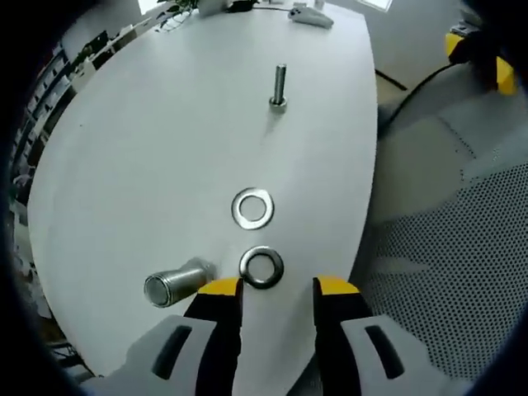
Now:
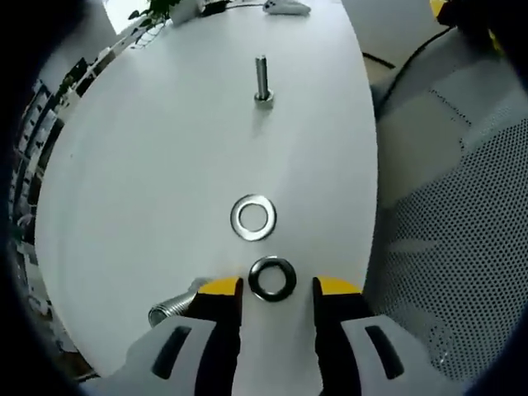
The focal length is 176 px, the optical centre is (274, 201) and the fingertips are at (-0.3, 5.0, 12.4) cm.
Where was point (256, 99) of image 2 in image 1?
[271, 103]
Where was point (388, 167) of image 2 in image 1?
[381, 185]
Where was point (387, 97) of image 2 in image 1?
[392, 119]
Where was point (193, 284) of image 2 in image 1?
[188, 263]
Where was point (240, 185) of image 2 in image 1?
[244, 178]
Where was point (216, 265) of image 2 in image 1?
[212, 249]
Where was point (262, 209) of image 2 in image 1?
[262, 202]
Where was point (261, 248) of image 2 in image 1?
[255, 237]
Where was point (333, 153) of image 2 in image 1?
[334, 163]
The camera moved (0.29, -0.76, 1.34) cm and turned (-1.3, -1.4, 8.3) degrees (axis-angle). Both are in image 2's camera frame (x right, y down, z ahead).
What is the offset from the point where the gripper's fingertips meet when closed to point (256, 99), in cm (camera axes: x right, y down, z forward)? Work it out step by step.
Same point in image 1: (271, 103)
Lens distortion: too large to triangulate
Estimated depth ≈ 16.0 cm
Right of the camera ≈ -1.8 cm
Down from the camera ≈ -10.6 cm
Offset = (right, down, depth) − fingertips = (-1.8, -10.6, 16.0) − (-0.3, 5.0, 12.4) = (-1.5, -15.6, 3.6) cm
Between the fingers? no
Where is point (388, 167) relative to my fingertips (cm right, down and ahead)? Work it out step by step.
Same point in image 1: (381, 185)
Lens distortion: too large to triangulate
Estimated depth ≈ 16.0 cm
Right of the camera ≈ 12.4 cm
Down from the camera ≈ -3.7 cm
Offset = (right, down, depth) − fingertips = (12.4, -3.7, 16.0) − (-0.3, 5.0, 12.4) = (12.7, -8.7, 3.6) cm
Between the fingers? no
